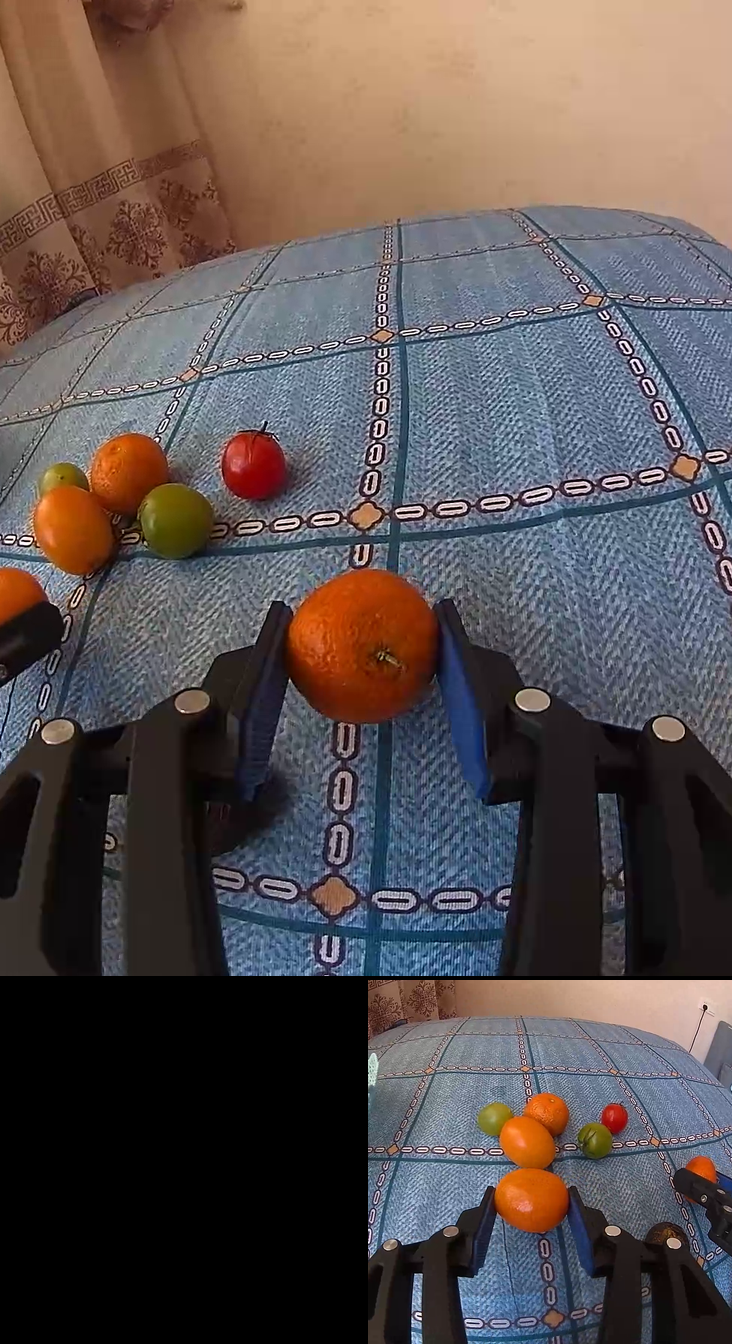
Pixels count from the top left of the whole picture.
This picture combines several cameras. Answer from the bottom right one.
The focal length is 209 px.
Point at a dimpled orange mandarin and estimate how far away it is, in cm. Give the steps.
Position in the image: (546, 1113)
Opposite edges: (530, 1099), (567, 1125)
Size in the image = √((567 − 530)² + (1125 − 1099)²) = 45 px
Physical size ≈ 3.7 cm
Distance = focal length × physical size ÷ size in the image = 209 × 3.7 ÷ 45 = 17.2 cm
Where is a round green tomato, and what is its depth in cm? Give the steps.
Position in the image: (494, 1117)
Opposite edges: (482, 1131), (504, 1104)
Size in the image = √((504 − 482)² + (1131 − 1104)²) = 35 px
Physical size ≈ 2.9 cm
Distance = focal length × physical size ÷ size in the image = 209 × 2.9 ÷ 35 = 17.3 cm
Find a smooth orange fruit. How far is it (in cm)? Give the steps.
Position in the image: (527, 1142)
Opposite edges: (503, 1126), (552, 1161)
Size in the image = √((552 − 503)² + (1161 − 1126)²) = 60 px
Physical size ≈ 4.3 cm
Distance = focal length × physical size ÷ size in the image = 209 × 4.3 ÷ 60 = 15.0 cm
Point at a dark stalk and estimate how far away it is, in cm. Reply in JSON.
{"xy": [587, 1139], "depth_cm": 15.9}
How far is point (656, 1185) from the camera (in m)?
0.155
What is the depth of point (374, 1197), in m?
0.126
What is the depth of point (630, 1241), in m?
0.068
